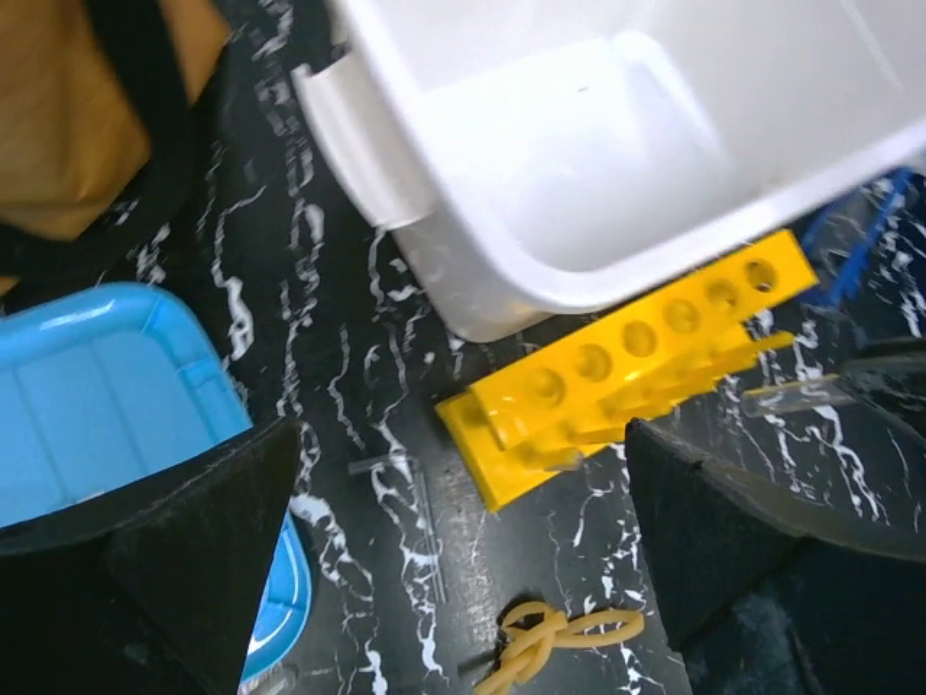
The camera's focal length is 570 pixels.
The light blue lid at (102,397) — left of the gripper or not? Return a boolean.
True
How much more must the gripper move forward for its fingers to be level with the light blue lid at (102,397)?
Around 10.9 centimetres
